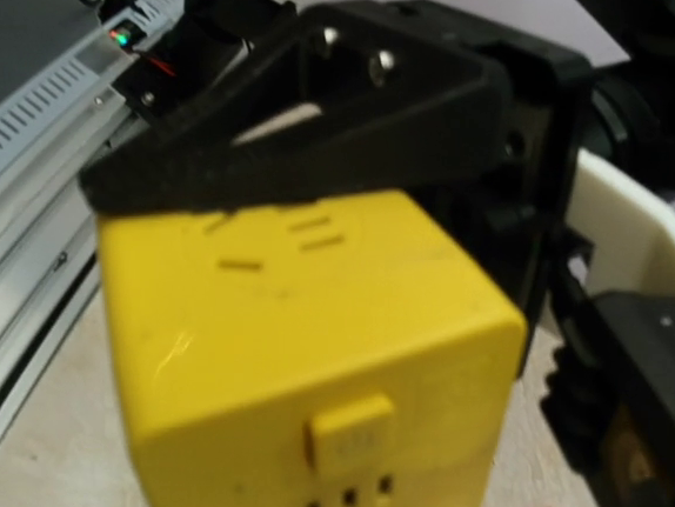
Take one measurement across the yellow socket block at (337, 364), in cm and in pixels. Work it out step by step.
Actual size ≈ 5.7 cm
Opposite edges: (118, 384), (522, 348)
Size in the image = √((522 − 118)² + (384 − 348)²) = 406 px
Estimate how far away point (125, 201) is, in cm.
9.9
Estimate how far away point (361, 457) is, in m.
0.081
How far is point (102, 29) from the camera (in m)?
0.535
